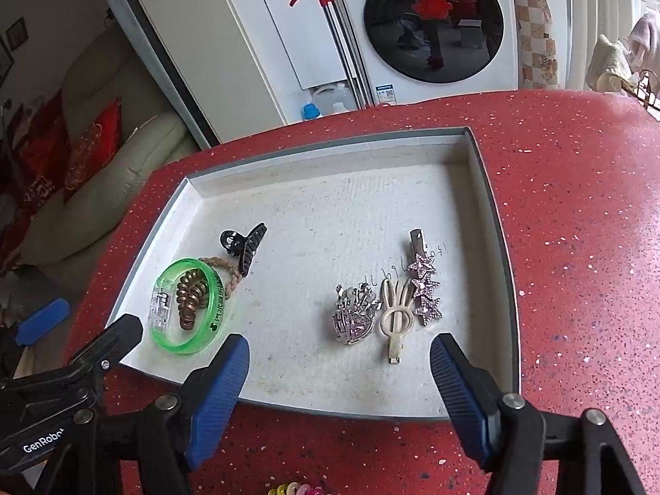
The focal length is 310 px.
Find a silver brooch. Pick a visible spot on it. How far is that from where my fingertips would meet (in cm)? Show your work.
Where the fingertips would meet: at (340, 345), depth ≈ 12.9 cm
Silver brooch: at (356, 305), depth ≈ 18.1 cm
Forward = object depth - fingertip depth = 18.1 - 12.9 = 5.2 cm
Right of the fingertips ≈ 1.0 cm
Down from the fingertips ≈ -0.9 cm
Straight-line distance = √(forward² + right² + down²) = √(5.2² + 1.0² + (-0.9)²) = 5.4 cm
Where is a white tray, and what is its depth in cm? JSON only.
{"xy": [339, 209], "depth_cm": 24.6}
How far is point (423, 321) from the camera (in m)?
0.171
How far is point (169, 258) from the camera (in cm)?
28.0
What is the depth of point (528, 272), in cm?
17.1
